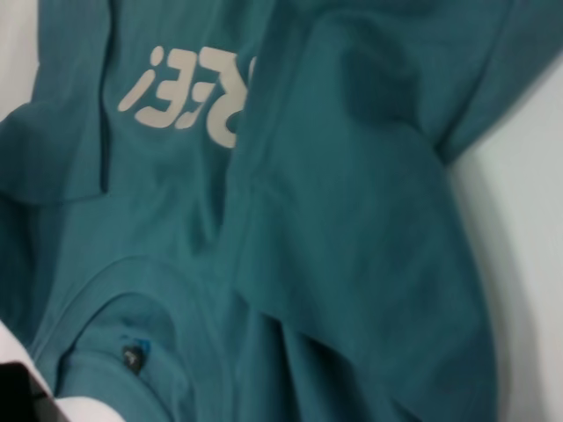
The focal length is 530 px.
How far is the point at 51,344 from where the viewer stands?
0.41 metres

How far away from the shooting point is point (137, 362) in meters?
0.34

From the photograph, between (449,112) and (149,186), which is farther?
(149,186)

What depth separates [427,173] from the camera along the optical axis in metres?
0.22

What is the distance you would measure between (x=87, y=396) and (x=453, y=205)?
290 millimetres

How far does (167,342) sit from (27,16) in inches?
15.48

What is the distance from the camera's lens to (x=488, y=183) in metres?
0.22

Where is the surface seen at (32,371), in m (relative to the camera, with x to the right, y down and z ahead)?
(-0.202, 0.126, 0.429)

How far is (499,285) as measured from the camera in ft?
0.69

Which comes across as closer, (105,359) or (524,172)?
(524,172)

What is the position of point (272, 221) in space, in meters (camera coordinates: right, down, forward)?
(-0.007, 0.004, 0.257)

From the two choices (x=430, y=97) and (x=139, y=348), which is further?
(x=139, y=348)

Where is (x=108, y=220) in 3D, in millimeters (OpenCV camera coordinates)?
(-127, 5, 382)

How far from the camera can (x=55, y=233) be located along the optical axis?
1.408 ft

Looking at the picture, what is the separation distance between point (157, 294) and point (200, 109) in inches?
4.61

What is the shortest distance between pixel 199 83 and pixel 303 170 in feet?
0.41

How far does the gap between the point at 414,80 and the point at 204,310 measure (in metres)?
0.17

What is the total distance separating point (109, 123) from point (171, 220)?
112 mm

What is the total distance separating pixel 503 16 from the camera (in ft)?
0.67

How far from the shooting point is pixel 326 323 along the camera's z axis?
0.23 metres

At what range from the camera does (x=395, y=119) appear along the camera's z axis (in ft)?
0.75
